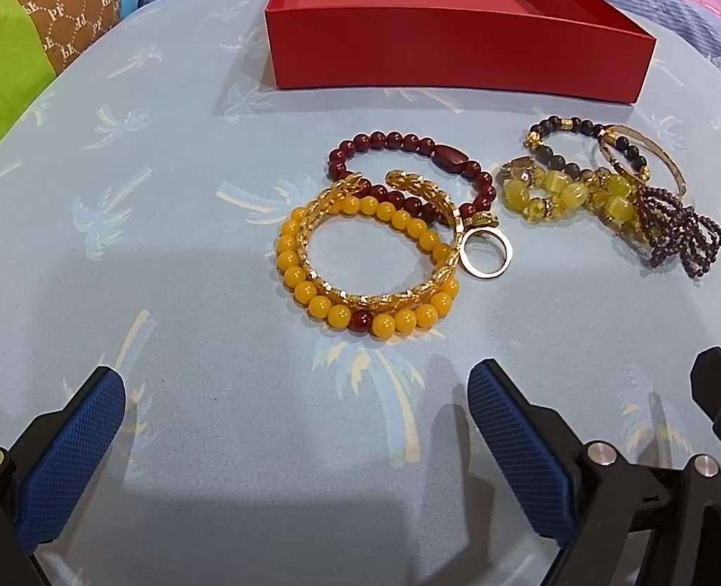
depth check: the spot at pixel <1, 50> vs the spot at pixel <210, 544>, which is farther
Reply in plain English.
The spot at pixel <1, 50>, by depth.
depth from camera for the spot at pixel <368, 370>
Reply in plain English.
I'd estimate 133 mm.
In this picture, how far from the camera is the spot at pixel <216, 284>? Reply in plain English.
Close to 149 mm.
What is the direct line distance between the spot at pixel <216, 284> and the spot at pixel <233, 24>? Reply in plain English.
Close to 258 mm.
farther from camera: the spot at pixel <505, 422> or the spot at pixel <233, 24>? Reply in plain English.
The more distant is the spot at pixel <233, 24>.
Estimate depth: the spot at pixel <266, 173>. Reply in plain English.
The depth is 182 mm.
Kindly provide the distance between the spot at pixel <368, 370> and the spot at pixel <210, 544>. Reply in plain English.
The distance is about 71 mm.
